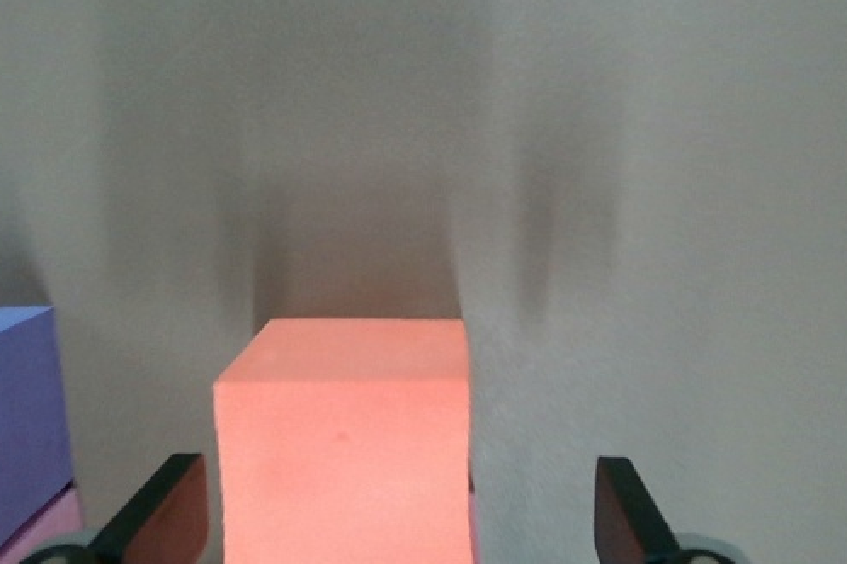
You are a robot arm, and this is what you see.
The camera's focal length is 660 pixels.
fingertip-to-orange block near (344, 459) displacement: left 11 millimeters, up 18 millimeters and back 21 millimeters
